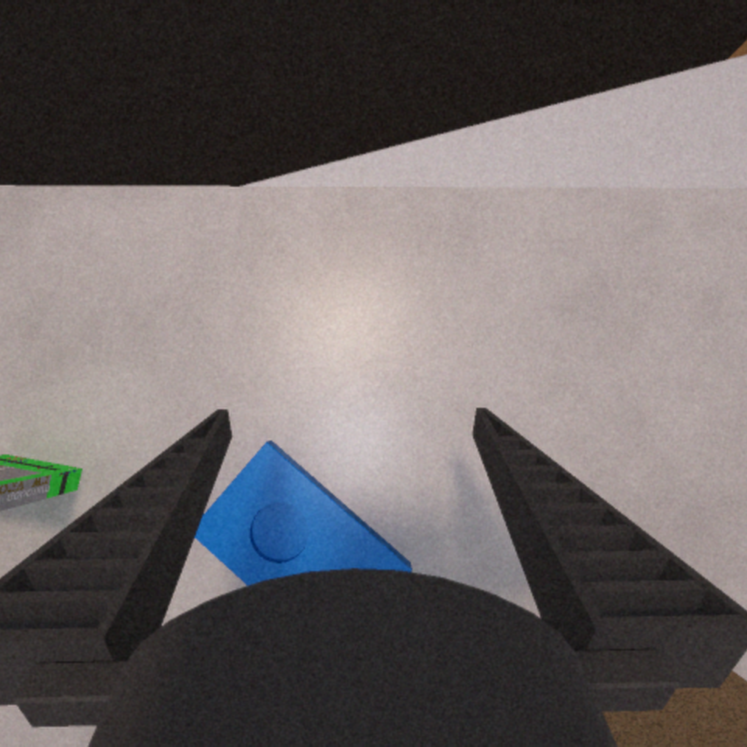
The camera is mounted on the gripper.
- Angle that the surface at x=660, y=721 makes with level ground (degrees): 90 deg
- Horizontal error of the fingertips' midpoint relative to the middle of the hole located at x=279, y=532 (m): 0.07 m
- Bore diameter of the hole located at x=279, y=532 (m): 0.03 m
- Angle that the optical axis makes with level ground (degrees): 85 deg
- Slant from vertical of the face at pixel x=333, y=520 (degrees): 90 deg
